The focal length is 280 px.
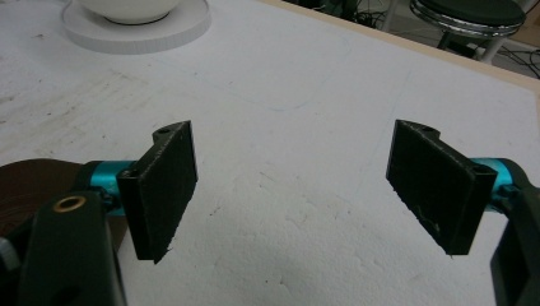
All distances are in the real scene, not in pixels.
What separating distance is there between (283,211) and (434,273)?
9.2 cm

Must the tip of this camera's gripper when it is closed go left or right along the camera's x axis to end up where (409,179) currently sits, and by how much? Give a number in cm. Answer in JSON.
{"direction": "right", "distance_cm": 4.1}

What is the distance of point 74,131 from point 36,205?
0.089 meters

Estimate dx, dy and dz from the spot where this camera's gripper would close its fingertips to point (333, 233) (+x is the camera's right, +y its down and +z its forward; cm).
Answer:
(3.0, 4.3, 5.5)

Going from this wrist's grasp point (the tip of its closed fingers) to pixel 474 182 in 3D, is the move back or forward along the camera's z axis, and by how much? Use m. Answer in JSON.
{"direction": "back", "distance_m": 0.041}

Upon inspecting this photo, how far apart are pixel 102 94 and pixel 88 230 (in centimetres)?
22.3

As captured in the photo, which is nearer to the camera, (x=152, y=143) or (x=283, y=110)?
(x=152, y=143)

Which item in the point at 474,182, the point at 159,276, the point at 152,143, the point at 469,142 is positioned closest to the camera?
the point at 474,182

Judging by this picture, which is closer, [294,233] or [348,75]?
[294,233]

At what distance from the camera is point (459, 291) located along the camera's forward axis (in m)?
0.149

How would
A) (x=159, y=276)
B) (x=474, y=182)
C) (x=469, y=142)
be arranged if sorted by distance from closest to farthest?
(x=474, y=182), (x=159, y=276), (x=469, y=142)

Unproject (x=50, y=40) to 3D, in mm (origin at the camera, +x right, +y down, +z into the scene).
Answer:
(-237, -122, 297)

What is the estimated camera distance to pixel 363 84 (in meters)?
0.276

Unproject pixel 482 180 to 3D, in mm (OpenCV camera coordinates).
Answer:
(55, 7, 71)

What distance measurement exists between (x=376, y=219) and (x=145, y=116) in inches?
7.52

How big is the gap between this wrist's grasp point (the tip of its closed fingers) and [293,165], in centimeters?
8.9

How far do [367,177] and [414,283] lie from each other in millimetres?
72

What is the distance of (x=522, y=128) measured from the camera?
245mm

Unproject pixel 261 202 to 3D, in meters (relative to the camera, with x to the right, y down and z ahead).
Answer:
(-0.005, 0.032, 0.179)

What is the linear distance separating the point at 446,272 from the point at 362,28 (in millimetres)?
309

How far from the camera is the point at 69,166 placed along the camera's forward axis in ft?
0.513

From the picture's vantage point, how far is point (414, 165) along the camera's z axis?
95 millimetres

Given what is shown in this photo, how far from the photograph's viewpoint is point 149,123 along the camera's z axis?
0.221 metres

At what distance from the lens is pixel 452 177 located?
0.078 m

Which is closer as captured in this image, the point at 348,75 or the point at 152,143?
the point at 152,143

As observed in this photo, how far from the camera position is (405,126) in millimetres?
100

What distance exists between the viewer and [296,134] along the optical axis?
8.76 inches
